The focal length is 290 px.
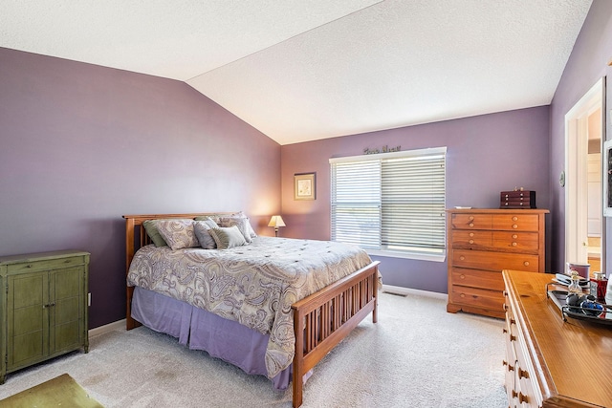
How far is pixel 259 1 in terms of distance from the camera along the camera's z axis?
2.00 meters

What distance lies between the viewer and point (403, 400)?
189cm

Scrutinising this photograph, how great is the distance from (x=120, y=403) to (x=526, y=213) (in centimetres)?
381

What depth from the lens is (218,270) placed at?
2.30 m

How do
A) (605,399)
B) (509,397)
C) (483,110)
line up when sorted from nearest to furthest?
1. (605,399)
2. (509,397)
3. (483,110)

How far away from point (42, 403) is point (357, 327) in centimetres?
249

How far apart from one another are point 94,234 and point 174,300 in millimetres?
1111

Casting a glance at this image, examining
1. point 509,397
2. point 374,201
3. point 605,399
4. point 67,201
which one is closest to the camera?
point 605,399

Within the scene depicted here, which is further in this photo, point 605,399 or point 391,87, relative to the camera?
point 391,87

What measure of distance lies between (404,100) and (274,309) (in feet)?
9.12

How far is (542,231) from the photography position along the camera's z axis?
2863 millimetres

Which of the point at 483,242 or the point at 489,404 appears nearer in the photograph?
the point at 489,404

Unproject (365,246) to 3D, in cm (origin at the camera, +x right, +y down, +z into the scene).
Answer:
(93, 66, 448)

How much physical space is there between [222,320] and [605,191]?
258cm

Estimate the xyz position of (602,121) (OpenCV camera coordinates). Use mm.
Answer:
(1757, -487, 1697)

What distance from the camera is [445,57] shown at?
2604 millimetres

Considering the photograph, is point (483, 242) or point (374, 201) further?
point (374, 201)

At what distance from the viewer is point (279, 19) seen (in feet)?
7.34

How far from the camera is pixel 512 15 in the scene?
2.08 m

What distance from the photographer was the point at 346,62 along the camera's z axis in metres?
2.82

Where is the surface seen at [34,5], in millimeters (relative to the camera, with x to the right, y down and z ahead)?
(-1775, -1303, 1878)

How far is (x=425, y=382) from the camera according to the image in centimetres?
208

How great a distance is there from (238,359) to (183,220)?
1704 millimetres
